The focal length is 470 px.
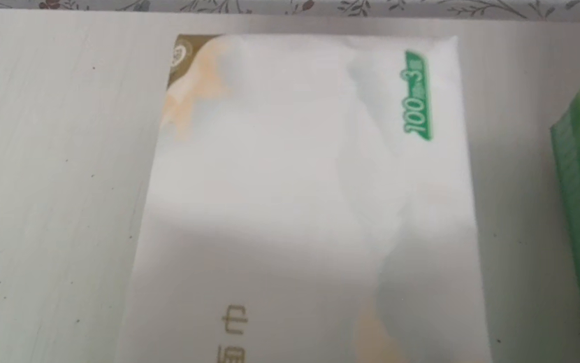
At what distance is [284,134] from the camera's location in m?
0.128

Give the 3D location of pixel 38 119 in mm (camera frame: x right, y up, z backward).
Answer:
(-114, 27, -201)

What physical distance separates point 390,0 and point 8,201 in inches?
9.57

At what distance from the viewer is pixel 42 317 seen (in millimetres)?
169

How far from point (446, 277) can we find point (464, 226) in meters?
0.013

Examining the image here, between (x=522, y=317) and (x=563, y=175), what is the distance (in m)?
0.047

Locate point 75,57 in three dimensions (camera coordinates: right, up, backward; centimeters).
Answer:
(-10.4, 5.6, -21.3)

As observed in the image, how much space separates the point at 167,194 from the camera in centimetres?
12.2

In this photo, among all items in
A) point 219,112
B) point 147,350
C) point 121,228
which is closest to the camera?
point 147,350

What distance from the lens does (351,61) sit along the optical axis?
13.5cm

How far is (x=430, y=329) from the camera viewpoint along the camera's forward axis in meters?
0.111

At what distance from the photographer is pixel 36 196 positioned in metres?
0.187

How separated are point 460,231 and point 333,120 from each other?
0.041m

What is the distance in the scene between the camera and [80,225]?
0.182 m

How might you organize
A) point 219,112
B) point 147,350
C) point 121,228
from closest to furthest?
point 147,350 < point 219,112 < point 121,228

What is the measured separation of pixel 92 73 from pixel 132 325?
13.9 centimetres

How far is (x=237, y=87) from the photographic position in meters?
0.133

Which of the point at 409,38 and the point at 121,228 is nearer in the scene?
the point at 409,38

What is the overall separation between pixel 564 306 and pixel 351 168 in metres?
0.094

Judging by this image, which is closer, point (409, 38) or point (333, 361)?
point (333, 361)

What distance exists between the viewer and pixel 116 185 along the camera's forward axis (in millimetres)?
188

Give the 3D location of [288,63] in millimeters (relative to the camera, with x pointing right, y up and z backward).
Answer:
(-1, 32, -135)

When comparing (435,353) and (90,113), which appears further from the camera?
(90,113)
